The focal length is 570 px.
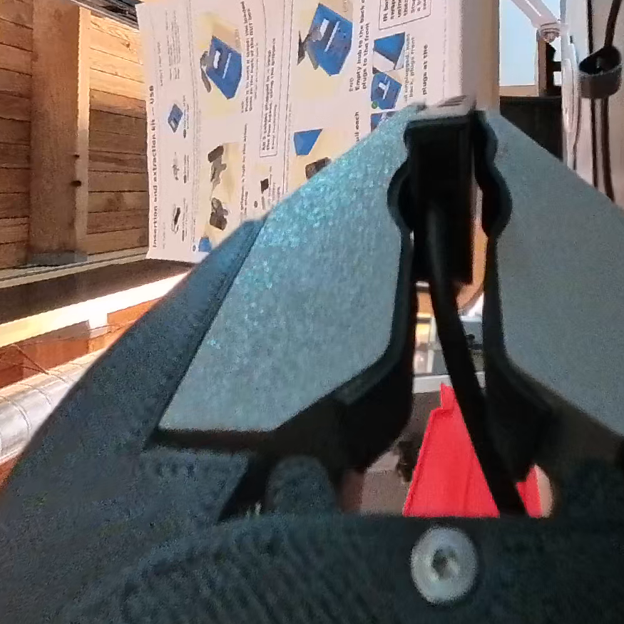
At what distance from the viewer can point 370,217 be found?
9.5 centimetres

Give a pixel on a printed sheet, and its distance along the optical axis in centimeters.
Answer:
(316, 65), 45.2 centimeters

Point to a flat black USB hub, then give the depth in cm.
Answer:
(438, 169), 10.3 cm

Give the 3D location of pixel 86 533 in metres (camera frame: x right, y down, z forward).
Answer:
(-0.020, 0.019, 0.070)

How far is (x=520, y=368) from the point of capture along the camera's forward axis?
71mm

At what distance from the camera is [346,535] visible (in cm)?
5.9

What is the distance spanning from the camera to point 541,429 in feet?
0.232

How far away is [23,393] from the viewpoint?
2708mm

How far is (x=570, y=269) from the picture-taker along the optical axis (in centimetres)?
8.0

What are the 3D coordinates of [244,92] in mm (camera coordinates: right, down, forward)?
(-60, -208, 537)

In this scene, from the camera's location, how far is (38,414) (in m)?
2.694

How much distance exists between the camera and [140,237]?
14.628 feet
